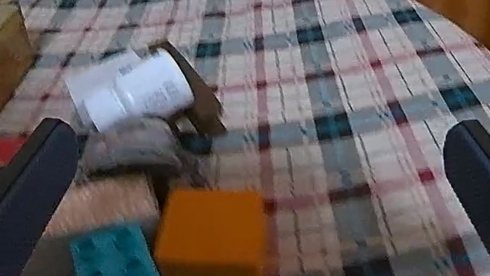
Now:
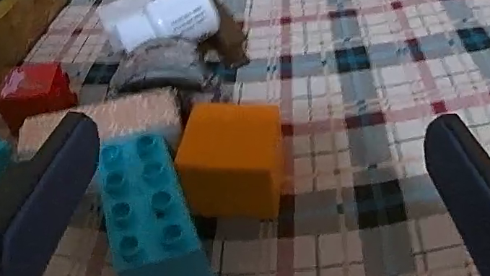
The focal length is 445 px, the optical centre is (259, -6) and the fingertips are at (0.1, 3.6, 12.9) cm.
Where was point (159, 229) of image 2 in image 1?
out of view
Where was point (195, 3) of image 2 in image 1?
[166, 75]
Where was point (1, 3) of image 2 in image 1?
out of view
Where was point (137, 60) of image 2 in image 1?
[109, 143]
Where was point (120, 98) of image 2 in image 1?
[93, 184]
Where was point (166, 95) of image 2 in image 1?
[141, 183]
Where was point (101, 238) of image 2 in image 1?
out of view
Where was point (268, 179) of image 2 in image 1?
[254, 269]
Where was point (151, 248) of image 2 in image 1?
out of view
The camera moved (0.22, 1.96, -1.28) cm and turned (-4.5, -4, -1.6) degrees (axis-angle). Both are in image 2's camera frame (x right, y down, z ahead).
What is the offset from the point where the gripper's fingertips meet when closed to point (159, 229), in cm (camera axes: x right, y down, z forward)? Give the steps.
Match in image 1: out of view, so can't triangulate
Estimated depth: about 13.5 cm
Right of the camera: about -3.4 cm
Down from the camera: about 8.1 cm
From the fingertips = (right, down, depth) - fingertips = (-3.4, 8.1, 13.5) - (0.1, 3.6, 12.9) = (-3.5, 4.5, 0.6) cm
If I closed now, would that point be between the fingertips? no
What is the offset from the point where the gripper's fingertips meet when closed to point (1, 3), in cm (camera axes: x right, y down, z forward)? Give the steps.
Match in image 1: out of view, so can't triangulate
Estimated depth: about 27.6 cm
Right of the camera: about -18.3 cm
Down from the camera: about 0.6 cm
From the fingertips = (right, down, depth) - fingertips = (-18.3, 0.6, 27.6) - (0.1, 3.6, 12.9) = (-18.4, -3.0, 14.7) cm
If I closed now, would that point be between the fingertips? no
